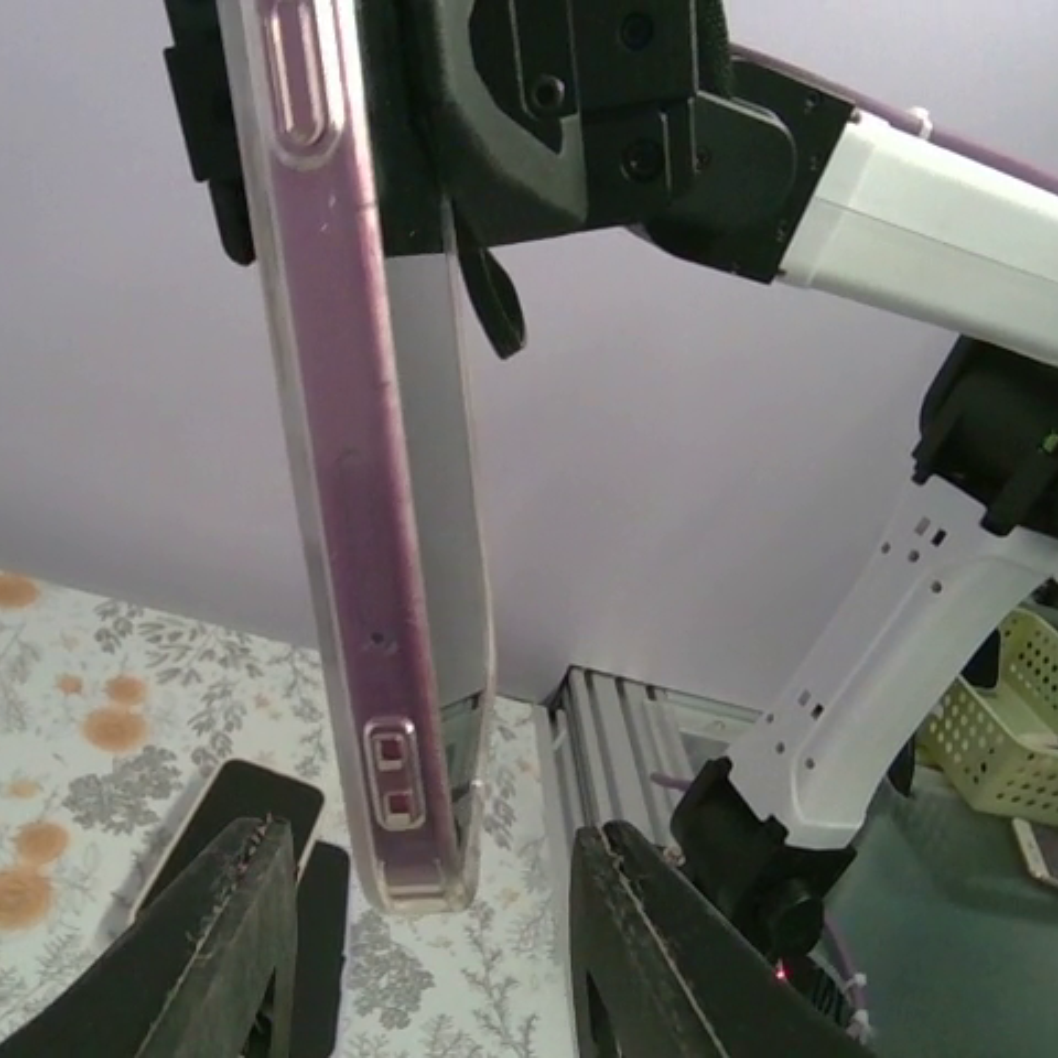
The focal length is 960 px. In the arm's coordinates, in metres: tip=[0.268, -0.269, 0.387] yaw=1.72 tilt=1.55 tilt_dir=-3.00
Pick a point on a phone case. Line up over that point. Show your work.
Phone case: at (384, 490)
Spot straight below the gripper: (436, 871)
Error right in the image: about -0.014 m
Error up in the image: about 0.010 m
Image right, in the arm's axes = (cos(yaw), sin(yaw)) = (cos(1.72), sin(1.72)) = (-0.149, 0.989)
Image up, in the arm's axes = (-sin(yaw), cos(yaw)) = (-0.989, -0.149)
Move = error right * image right + error up * image up = -0.014 * (-0.149, 0.989) + 0.010 * (-0.989, -0.149) = (-0.008, -0.015) m
Goal = tip + move = (0.268, -0.269) + (-0.008, -0.015) = (0.260, -0.284) m
Length of the move = sqrt((-0.008)^2 + (-0.015)^2) = 0.017 m
Lined up to begin with (within 0.02 m)? 0.017 < 0.02, so yes
